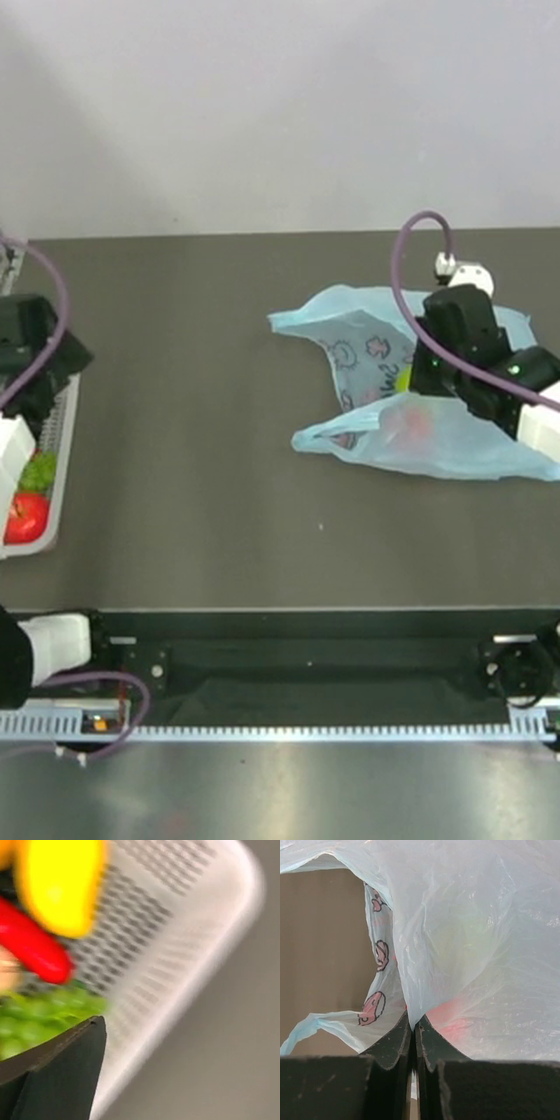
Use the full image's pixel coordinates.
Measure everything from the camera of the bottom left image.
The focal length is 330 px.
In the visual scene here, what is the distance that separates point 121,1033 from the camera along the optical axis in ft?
0.820

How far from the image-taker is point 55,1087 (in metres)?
0.103

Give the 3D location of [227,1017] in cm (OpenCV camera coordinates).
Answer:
(9.1, 3.9, 33.6)

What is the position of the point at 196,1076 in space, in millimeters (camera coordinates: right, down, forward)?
(57, 98, 334)

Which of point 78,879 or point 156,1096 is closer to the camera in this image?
point 78,879

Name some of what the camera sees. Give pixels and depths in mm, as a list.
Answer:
- yellow mango (60, 860): 262 mm
- white basket (188, 903): 281 mm

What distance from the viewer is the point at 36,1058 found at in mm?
103

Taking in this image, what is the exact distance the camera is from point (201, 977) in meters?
0.228

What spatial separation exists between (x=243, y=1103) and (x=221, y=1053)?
0.059m

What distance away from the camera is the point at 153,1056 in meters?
0.332

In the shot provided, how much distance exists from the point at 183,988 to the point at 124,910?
0.411 ft

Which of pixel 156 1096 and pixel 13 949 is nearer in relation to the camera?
pixel 13 949

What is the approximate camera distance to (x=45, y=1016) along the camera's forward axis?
0.939 ft

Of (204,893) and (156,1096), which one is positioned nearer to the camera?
(204,893)

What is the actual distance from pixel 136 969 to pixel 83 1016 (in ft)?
0.208

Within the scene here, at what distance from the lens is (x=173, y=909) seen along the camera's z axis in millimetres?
314

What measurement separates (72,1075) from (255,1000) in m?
0.265

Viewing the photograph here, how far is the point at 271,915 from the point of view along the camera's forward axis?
0.340 m
